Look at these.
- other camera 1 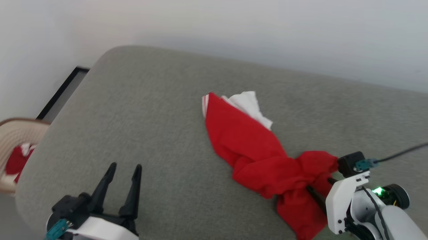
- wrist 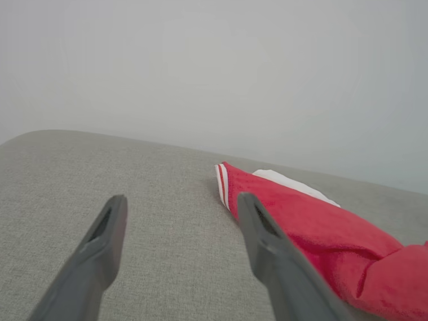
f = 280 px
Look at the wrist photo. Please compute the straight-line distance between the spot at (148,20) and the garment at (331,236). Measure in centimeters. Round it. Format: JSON {"result_cm": 52}
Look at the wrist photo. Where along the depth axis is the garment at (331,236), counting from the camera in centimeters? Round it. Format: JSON {"result_cm": 29}
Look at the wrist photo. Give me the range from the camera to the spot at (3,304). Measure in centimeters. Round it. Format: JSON {"result_cm": 20}
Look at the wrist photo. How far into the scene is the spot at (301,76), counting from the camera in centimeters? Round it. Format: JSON {"result_cm": 64}
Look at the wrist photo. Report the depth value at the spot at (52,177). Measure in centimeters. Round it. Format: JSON {"result_cm": 36}
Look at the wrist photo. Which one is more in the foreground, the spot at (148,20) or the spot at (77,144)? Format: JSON {"result": "spot at (77,144)"}
